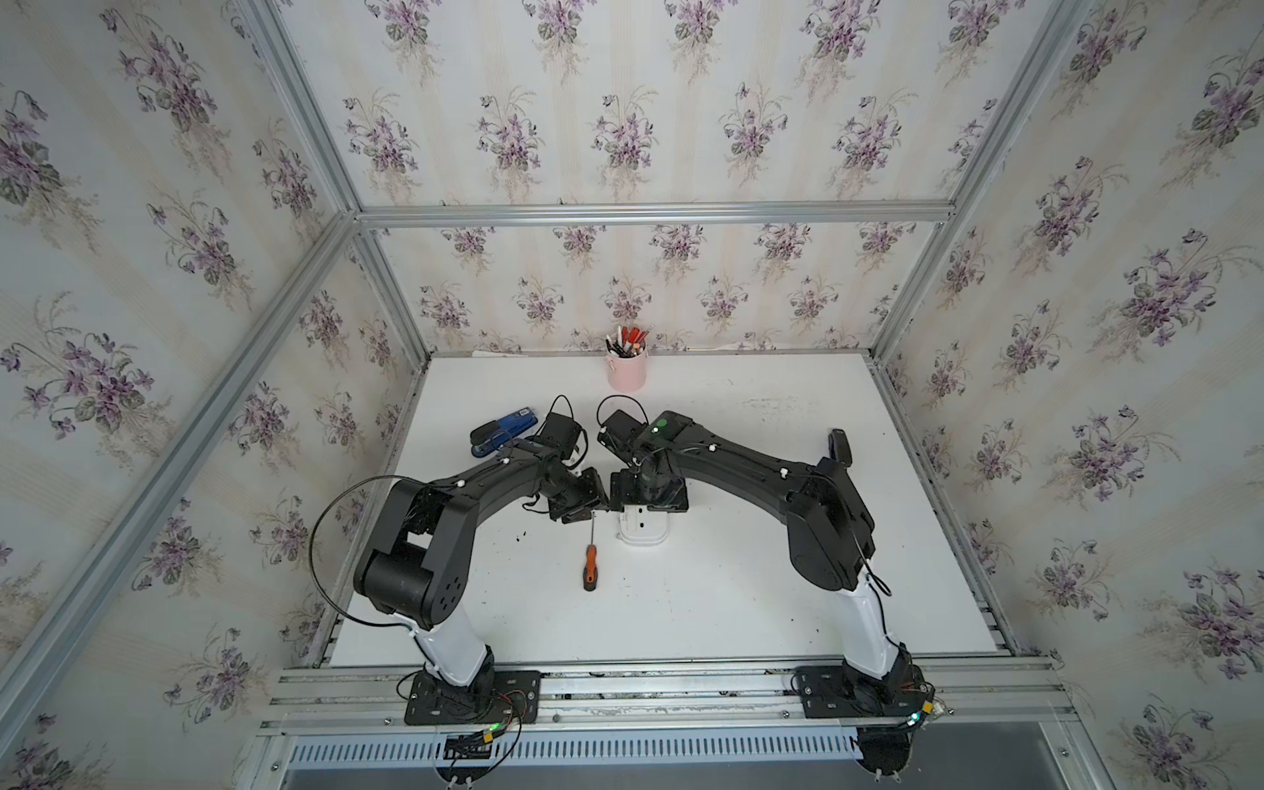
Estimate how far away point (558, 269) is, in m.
1.083
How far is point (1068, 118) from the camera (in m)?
0.751
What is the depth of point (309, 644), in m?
0.832
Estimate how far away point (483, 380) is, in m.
1.237
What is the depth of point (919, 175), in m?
0.936
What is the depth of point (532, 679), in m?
0.758
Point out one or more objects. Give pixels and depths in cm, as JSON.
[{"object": "orange handled screwdriver", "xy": [590, 573], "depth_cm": 85.3}, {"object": "blue black stapler", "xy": [487, 434], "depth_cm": 101.8}, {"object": "pink pen cup", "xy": [629, 374], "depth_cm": 114.8}, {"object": "aluminium front rail frame", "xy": [989, 696], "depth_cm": 76.1}, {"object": "white ventilation grille strip", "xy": [842, 743], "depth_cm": 71.5}, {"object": "red and black pens", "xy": [629, 343], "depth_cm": 111.1}]
